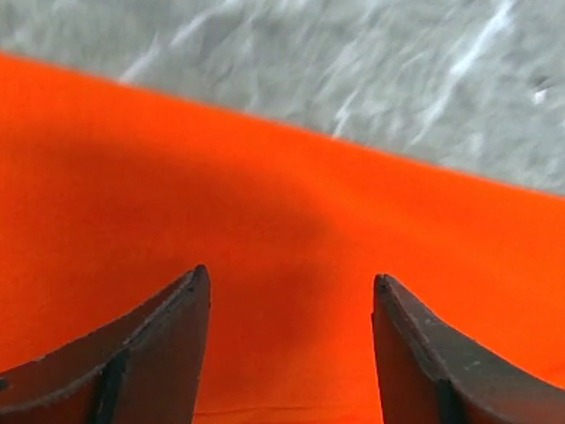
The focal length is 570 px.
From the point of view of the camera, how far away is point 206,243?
0.19m

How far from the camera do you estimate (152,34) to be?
0.579 ft

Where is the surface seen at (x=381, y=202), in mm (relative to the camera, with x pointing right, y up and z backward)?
(38, 4, -218)

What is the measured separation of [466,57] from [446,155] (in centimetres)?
4.2

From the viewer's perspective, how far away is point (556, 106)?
0.27 m

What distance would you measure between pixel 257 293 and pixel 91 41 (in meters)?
0.09

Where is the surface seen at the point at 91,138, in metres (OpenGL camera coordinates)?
(-0.054, 0.021, -0.165)

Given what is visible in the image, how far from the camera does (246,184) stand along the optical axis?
0.19 metres

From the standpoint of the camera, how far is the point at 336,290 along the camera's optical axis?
0.687ft

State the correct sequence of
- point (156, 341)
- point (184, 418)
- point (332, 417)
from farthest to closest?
point (332, 417) → point (184, 418) → point (156, 341)

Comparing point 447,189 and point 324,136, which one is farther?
point 447,189

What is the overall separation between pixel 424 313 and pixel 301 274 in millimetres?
92

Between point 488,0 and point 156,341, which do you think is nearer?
point 156,341

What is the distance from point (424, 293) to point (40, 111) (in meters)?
0.16

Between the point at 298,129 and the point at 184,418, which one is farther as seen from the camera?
the point at 298,129

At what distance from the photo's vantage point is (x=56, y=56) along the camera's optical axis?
0.540ft

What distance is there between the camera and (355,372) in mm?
215

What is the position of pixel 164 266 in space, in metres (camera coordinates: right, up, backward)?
(-0.037, -0.017, -0.180)

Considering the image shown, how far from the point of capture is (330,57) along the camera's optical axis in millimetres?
207

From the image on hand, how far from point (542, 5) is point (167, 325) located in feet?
0.78

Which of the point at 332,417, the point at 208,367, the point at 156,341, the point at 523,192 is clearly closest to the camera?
the point at 156,341

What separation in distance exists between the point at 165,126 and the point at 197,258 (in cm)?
4.3

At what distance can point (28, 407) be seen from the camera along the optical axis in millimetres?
62
